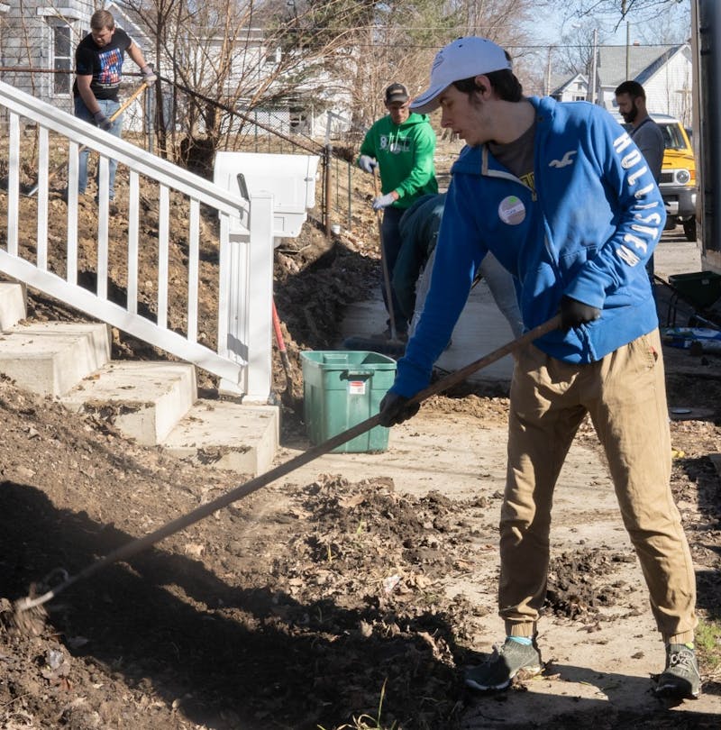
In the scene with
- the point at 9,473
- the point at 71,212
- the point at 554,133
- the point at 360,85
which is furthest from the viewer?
the point at 360,85

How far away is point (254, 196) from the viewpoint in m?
6.52

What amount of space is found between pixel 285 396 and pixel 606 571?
3.27 m

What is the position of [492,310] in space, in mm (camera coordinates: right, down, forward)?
(1382, -571, 11156)

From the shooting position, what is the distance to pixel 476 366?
3551 mm

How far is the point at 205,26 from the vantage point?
13.1 meters

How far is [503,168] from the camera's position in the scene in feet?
10.8

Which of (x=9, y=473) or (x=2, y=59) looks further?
(x=2, y=59)

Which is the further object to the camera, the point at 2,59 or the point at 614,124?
the point at 2,59

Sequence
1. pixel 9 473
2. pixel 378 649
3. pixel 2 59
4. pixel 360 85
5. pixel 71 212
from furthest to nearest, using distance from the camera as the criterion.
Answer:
pixel 360 85
pixel 2 59
pixel 71 212
pixel 9 473
pixel 378 649

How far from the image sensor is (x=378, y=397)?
656 centimetres

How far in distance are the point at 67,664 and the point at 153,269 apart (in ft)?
18.0

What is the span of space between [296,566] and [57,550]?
42.2 inches

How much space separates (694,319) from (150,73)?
5.84 metres

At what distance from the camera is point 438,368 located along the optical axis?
26.7ft

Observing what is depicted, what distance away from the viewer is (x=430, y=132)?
347 inches

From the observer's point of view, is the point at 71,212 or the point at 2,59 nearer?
the point at 71,212

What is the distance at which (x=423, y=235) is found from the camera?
335 inches

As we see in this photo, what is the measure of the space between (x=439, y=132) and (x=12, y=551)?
39710 millimetres

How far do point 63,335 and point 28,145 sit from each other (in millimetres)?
6744

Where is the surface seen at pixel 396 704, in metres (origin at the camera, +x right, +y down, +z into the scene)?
(0.11, 1.08, 3.40)

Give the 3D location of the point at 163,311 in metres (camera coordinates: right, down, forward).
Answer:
(-1.21, -0.33, 6.53)

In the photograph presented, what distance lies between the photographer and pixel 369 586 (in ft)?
14.8
